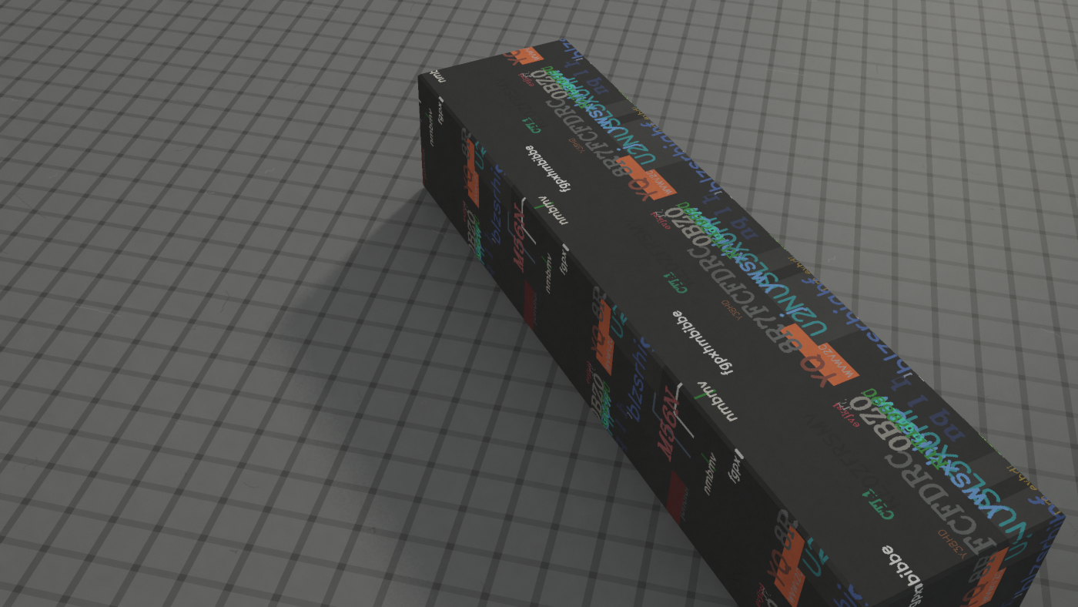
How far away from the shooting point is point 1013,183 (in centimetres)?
37.9

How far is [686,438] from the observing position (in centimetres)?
25.7

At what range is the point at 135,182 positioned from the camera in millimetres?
367

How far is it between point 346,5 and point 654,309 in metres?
0.238

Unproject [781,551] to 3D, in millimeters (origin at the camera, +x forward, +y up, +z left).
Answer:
(234, -49, -48)

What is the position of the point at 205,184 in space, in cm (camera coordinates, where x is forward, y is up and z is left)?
(36.8, 3.7, 10.3)

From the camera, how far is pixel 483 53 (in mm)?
430

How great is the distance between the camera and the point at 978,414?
0.997 ft

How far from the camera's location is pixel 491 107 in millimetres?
330

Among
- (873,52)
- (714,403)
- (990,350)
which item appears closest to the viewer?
(714,403)

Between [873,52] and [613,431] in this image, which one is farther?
[873,52]

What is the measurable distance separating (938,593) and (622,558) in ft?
0.236

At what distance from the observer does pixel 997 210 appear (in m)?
0.368

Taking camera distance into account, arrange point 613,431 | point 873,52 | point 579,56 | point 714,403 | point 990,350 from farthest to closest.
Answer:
point 873,52, point 579,56, point 990,350, point 613,431, point 714,403

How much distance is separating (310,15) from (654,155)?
189 mm

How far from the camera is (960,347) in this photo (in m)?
0.322

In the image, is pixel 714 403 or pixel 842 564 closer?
pixel 842 564

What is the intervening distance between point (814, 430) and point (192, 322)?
0.170 m

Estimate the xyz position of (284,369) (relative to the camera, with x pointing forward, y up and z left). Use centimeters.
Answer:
(30.9, -1.7, 6.6)

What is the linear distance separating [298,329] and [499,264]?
57 mm

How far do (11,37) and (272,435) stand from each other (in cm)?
22.6

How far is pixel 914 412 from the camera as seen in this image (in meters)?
0.248

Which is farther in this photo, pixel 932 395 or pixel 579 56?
pixel 579 56
